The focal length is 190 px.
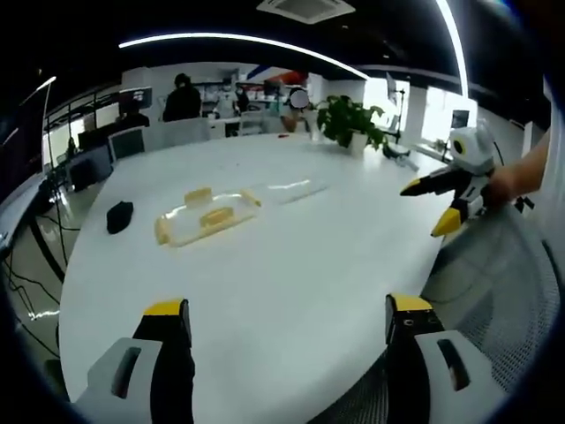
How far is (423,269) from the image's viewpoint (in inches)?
9.17

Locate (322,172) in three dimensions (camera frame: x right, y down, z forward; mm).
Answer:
(110, -125, 573)

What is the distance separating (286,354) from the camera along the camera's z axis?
0.458 feet

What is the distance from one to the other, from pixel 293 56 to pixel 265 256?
226.60 inches

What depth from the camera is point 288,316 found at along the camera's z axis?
0.582 feet

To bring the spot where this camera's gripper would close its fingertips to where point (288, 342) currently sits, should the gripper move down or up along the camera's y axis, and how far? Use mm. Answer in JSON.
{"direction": "down", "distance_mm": 76}

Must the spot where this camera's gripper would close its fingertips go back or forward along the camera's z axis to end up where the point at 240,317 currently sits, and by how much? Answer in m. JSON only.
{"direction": "forward", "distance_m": 0.047}

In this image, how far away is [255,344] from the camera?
0.147 metres

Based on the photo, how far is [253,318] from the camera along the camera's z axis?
0.565ft

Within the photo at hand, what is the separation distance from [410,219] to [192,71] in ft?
17.265

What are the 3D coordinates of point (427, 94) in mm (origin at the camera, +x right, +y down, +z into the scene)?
(3941, -3302, 3341)

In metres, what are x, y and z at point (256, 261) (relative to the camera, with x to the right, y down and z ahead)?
(-0.042, 0.066, 0.244)

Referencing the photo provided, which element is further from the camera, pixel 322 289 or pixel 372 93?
pixel 372 93

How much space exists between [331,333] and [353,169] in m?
0.588

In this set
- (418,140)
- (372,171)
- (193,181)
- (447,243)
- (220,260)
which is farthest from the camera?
(418,140)

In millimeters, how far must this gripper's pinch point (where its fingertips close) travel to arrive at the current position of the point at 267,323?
80

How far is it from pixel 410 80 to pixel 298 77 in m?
3.474

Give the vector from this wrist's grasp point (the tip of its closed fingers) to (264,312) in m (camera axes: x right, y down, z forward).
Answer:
(-0.022, 0.056, 0.056)

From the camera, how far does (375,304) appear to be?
0.621 feet

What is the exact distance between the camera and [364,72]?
4.371m

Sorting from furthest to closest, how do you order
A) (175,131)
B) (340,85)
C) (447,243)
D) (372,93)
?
(340,85), (372,93), (175,131), (447,243)

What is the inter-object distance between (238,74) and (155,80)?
2.252 meters

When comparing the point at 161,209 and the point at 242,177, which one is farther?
the point at 242,177

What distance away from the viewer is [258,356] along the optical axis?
13.6 centimetres

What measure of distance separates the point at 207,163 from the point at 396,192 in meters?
0.624

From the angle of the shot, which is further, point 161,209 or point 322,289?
point 161,209

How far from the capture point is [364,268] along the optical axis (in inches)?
9.47
